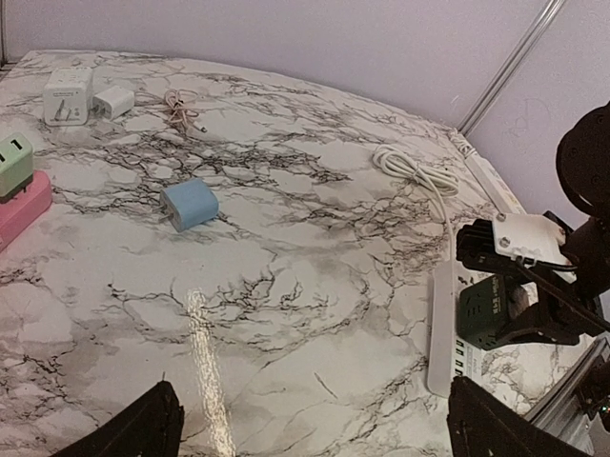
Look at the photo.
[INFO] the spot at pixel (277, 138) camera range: 44 centimetres
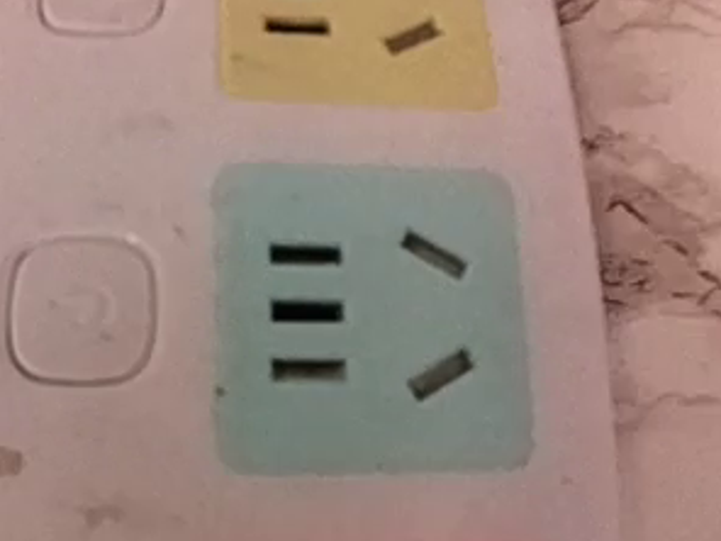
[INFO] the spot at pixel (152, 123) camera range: 9 centimetres
